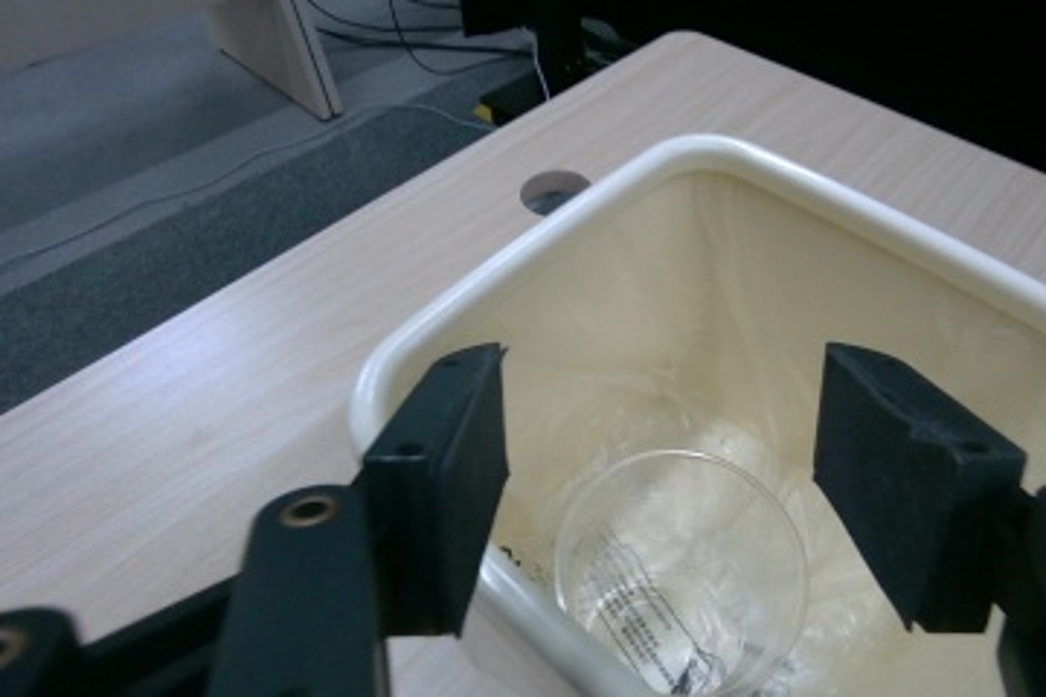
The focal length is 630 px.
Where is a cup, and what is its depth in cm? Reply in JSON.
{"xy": [681, 564], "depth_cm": 27.1}
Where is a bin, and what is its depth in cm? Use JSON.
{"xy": [663, 303], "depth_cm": 24.8}
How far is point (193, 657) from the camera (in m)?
0.061
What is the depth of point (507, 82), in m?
1.710
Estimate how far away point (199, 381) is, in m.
0.327
